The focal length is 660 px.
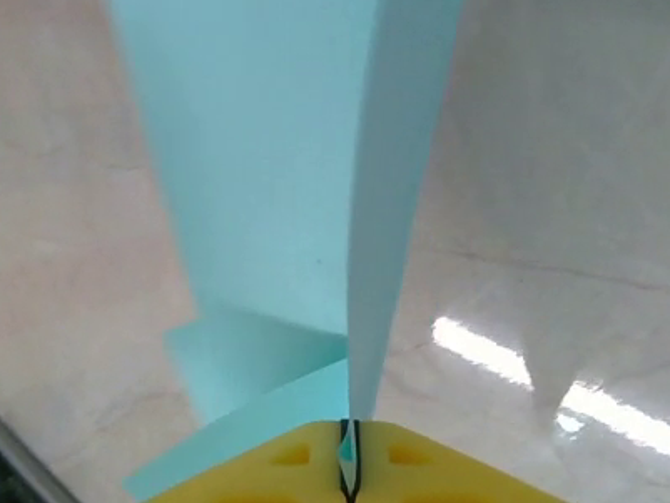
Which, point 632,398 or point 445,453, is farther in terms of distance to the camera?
point 632,398

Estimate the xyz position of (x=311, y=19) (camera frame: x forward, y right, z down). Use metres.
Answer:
(0.212, -0.008, -0.076)

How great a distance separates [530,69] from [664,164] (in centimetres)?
4.2

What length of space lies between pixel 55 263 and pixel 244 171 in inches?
6.98

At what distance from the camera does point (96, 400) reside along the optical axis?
378 millimetres

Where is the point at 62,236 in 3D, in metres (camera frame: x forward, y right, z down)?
(0.361, -0.150, -0.009)

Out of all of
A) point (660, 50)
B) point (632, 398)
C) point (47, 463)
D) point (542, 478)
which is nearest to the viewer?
point (660, 50)

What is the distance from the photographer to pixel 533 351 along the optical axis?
19.1cm

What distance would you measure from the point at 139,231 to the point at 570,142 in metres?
0.210

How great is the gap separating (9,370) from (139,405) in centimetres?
16.3

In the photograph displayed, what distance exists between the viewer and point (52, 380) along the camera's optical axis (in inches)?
16.14

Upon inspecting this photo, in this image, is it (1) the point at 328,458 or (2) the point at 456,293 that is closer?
(1) the point at 328,458

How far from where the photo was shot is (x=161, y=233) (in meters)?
0.299

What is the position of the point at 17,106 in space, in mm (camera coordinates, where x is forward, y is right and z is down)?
(362, -177, -81)

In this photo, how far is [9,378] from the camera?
0.458 metres

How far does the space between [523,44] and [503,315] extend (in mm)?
77

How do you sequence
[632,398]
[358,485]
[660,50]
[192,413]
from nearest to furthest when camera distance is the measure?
[358,485]
[660,50]
[632,398]
[192,413]

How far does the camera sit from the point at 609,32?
156 mm

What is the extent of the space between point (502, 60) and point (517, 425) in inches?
4.23

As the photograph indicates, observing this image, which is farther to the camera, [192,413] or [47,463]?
[47,463]

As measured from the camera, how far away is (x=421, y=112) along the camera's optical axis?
0.195 metres

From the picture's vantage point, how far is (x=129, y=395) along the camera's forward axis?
351mm

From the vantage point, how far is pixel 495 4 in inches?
6.80
